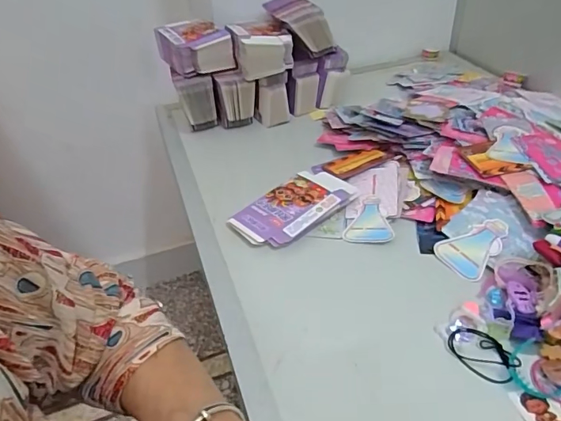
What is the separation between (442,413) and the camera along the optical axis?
36.8 centimetres

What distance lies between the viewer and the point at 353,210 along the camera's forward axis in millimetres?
568

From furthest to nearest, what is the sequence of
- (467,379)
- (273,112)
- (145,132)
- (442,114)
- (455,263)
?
(145,132) > (273,112) > (442,114) > (455,263) > (467,379)

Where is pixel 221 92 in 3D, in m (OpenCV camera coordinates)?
(-0.093, -0.187, 0.720)

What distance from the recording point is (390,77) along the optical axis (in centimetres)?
89.2

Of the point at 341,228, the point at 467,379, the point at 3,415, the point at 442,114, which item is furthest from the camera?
the point at 442,114

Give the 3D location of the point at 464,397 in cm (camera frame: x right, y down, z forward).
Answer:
(15.3, 15.6, 37.6)

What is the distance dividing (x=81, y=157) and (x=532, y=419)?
1.060 m

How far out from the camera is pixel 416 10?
112.6 cm

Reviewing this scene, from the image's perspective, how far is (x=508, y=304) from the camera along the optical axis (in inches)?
17.10

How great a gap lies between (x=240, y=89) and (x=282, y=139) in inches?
4.39

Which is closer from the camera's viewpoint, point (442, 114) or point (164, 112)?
point (442, 114)

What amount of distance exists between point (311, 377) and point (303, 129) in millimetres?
458

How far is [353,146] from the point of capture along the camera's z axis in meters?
0.678

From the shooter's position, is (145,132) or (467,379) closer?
(467,379)

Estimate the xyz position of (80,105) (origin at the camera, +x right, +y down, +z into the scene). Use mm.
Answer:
(-462, -243, 1061)

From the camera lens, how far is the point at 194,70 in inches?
28.52

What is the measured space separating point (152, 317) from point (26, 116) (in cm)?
91.8

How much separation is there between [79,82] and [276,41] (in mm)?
582

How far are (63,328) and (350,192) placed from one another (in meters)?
0.384

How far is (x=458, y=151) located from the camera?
569 millimetres

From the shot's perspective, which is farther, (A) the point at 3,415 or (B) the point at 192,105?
(B) the point at 192,105

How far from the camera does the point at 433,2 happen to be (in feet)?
3.599
